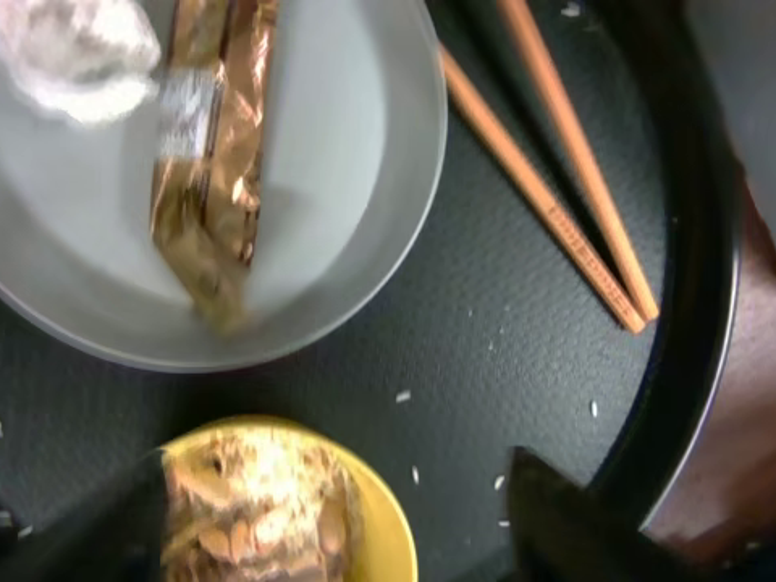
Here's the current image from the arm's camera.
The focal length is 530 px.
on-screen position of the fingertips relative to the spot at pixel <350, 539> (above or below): Above.
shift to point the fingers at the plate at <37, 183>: Left 11 centimetres / up 2 centimetres.
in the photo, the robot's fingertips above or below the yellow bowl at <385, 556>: Above.
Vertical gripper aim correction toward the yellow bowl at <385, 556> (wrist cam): Down.
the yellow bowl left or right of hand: Right.
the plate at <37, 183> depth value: 20 centimetres.
